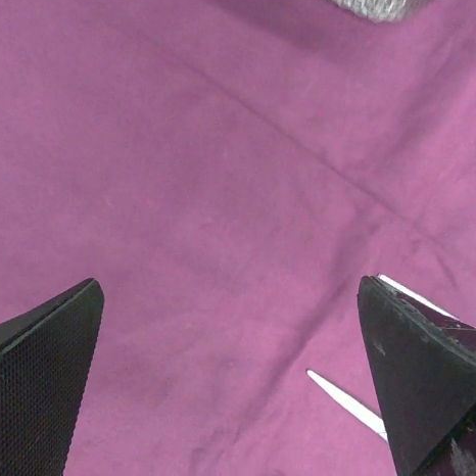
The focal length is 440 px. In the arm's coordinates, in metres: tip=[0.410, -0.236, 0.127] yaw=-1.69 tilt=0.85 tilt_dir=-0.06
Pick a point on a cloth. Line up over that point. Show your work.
Cloth: pixel (224, 148)
Going straight down, the gripper lands at: (240, 260)
Error right in the picture ≈ -0.010 m
Error up in the picture ≈ 0.063 m
Picture right, in the arm's axes = (cos(yaw), sin(yaw)) = (cos(-1.69), sin(-1.69)) = (-0.119, -0.993)
Picture up, in the arm's axes = (-sin(yaw), cos(yaw)) = (0.993, -0.119)
Move = error right × picture right + error up × picture up = -0.010 × (-0.119, -0.993) + 0.063 × (0.993, -0.119) = (0.064, 0.002) m
Goal = tip + move = (0.410, -0.236) + (0.064, 0.002) = (0.474, -0.234) m
Distance to move = √(0.064² + 0.002²) = 0.064 m
Lined up before moving (within 0.02 m)? 0.064 ≥ 0.02, so no
